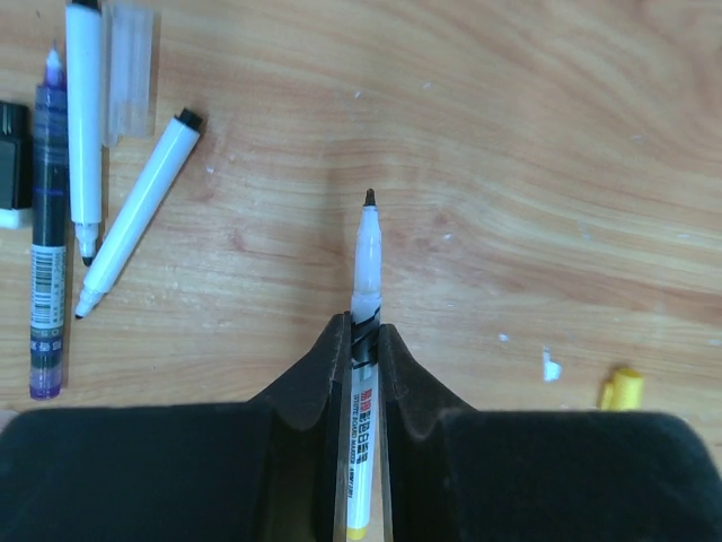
1. From where this photo was taken, how far away is point <367, 464>, in meters? Reply in plain English.
I'd say 0.158 m.
2. How far away from the viewer does point <662, 228> sit, in meters? Reply in plain English.
It's about 0.185 m away.
3. Please tell me the depth of point <284, 181> as seen from the camera. Answer in meters. Reply in plain English.
It's roughly 0.161 m from the lens.
4. I'd like the distance from the camera to point <698, 167>. Answer in meters. Reply in plain English.
That's 0.181 m.
5. Distance of point <475, 197> from the lens, in meters? Reply in plain English.
I'd estimate 0.172 m.
6. Camera-to-point <526, 73> range, in meters? Reply in plain English.
It's about 0.163 m away.
